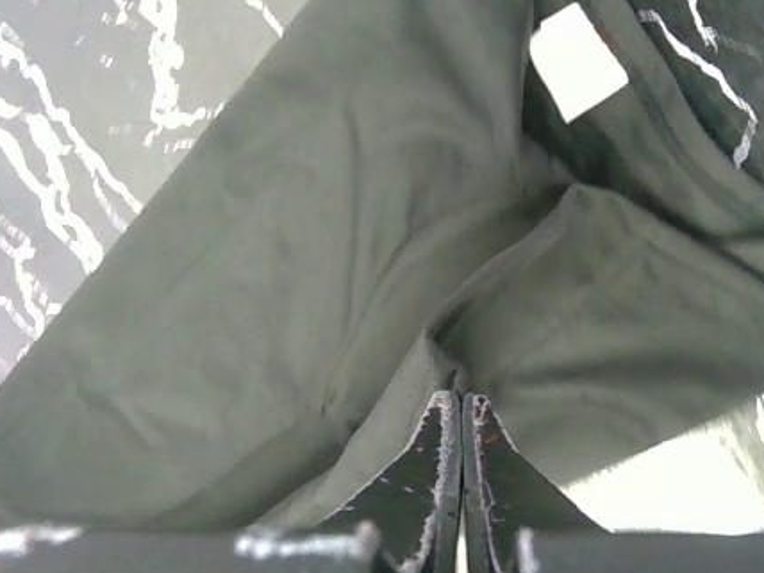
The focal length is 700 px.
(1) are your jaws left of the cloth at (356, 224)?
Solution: Nope.
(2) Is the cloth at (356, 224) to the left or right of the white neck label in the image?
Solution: Left.
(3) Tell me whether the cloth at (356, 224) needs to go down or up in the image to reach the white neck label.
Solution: Up.
